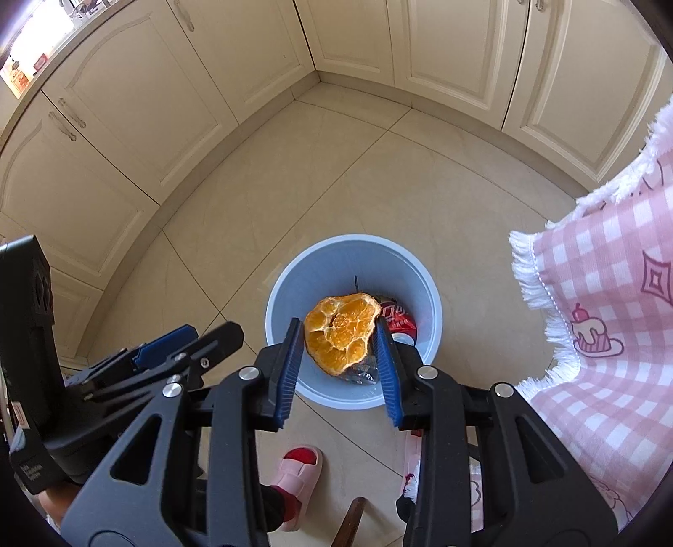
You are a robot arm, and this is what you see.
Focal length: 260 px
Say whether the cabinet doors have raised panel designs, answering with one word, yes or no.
Yes
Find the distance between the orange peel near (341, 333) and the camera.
11.7 cm
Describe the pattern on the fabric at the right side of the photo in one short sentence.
It has a pink and white checked pattern with cartoon cake drawings.
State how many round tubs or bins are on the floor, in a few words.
One bin
